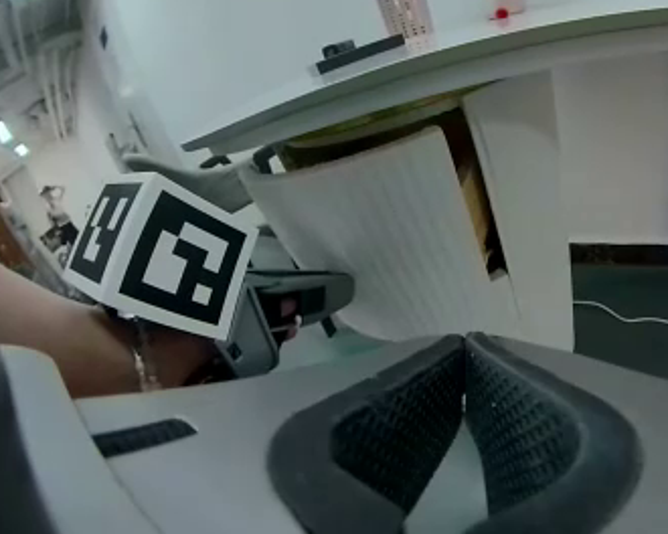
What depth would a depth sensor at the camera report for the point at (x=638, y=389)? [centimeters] Somewhere near 5.2 centimetres.
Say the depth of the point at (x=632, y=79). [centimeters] 34.7 centimetres.
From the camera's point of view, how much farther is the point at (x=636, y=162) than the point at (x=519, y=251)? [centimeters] That's about 13.3 centimetres.
